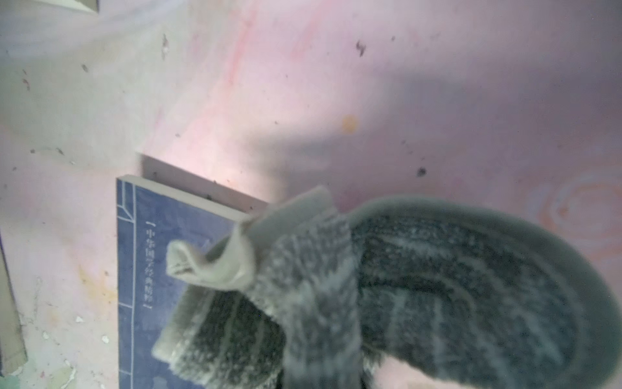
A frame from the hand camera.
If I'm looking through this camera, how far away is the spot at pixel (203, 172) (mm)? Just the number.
104
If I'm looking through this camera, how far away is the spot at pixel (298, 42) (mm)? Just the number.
82
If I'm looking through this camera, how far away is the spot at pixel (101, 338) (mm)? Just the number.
152
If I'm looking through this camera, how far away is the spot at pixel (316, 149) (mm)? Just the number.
90
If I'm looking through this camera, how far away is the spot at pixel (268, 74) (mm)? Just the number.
87
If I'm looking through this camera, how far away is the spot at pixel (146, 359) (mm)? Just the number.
127
